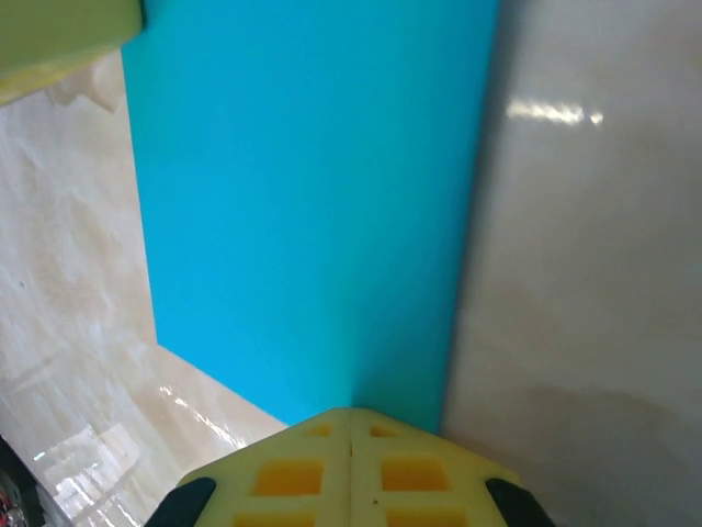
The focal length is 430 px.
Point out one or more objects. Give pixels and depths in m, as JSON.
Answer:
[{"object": "paper", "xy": [308, 198], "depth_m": 0.080}]

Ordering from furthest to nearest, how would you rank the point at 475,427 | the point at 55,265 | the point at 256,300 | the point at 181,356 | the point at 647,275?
the point at 55,265 → the point at 181,356 → the point at 256,300 → the point at 475,427 → the point at 647,275

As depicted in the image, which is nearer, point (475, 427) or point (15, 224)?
point (475, 427)

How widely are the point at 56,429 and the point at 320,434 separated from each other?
8.77 inches

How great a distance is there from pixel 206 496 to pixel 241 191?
0.057 metres

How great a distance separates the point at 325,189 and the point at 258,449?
0.151 feet

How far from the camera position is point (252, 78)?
8.0 cm

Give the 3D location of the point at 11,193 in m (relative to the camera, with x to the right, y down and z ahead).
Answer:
(-0.136, -0.030, 0.170)

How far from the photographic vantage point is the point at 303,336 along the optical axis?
0.092 meters

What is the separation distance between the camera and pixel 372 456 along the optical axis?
70 millimetres

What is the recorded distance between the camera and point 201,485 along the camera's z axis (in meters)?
0.061

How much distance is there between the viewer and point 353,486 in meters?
0.061

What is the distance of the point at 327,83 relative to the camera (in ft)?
0.231

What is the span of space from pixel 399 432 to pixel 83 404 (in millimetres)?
173

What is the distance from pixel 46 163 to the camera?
0.144 meters

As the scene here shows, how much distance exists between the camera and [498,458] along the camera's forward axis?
0.074 meters

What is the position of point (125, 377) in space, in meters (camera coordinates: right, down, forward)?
(-0.082, 0.039, 0.155)

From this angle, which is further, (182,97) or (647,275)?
(182,97)
